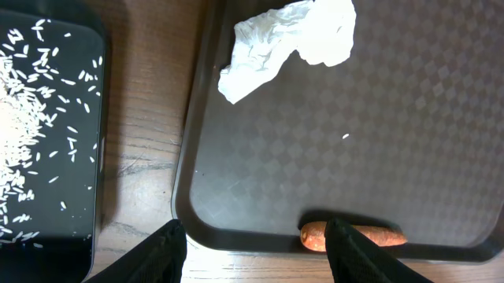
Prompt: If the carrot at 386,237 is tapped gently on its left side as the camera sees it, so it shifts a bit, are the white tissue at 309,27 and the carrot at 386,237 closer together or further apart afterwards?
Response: further apart

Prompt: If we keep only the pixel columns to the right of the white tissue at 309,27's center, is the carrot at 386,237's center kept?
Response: yes

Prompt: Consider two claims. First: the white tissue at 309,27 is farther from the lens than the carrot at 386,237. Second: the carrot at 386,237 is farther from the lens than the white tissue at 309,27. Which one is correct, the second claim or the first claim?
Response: the second claim

